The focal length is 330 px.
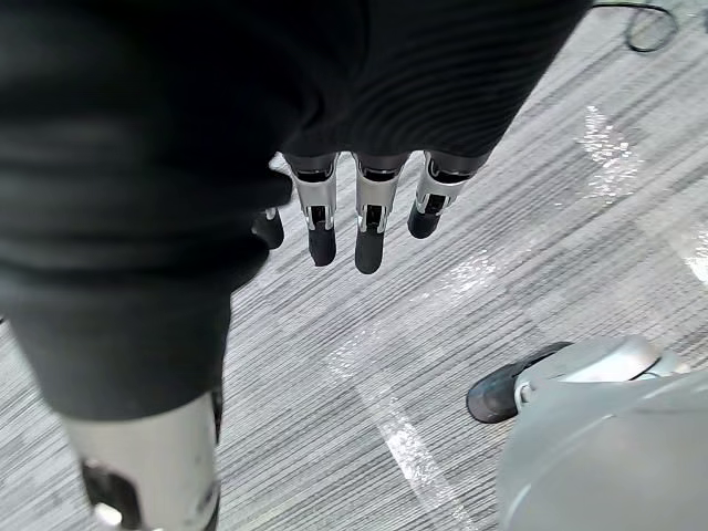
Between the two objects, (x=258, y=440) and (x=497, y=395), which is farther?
(x=258, y=440)

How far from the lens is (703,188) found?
0.456m

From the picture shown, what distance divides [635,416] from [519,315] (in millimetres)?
294

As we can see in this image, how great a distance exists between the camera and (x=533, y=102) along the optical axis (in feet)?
1.777

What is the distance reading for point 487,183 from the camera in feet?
1.795

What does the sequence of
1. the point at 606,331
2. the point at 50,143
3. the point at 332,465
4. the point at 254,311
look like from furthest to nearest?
the point at 254,311 → the point at 332,465 → the point at 606,331 → the point at 50,143

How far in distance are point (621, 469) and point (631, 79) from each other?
573mm

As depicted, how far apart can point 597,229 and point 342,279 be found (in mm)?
403

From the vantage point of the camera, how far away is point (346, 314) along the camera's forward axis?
59.9 centimetres

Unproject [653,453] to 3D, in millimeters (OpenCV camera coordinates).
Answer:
(199, 113, 210)

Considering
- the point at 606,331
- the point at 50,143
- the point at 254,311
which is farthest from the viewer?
the point at 254,311

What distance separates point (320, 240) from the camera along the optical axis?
170 millimetres

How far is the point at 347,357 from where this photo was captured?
58.7 cm

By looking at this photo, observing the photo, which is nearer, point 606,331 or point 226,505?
point 606,331

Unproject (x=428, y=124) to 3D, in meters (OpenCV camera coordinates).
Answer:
(0.019, -0.035, 0.076)

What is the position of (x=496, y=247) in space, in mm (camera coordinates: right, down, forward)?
(242, -49, 530)

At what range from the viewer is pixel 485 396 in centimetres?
49.0

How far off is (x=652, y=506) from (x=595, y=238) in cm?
39.5

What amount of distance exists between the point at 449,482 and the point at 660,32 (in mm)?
762

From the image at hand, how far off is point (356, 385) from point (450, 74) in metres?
0.562

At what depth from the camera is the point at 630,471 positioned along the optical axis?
0.706 feet

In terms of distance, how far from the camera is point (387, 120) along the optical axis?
0.236 feet

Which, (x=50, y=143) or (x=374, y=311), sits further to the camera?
(x=374, y=311)
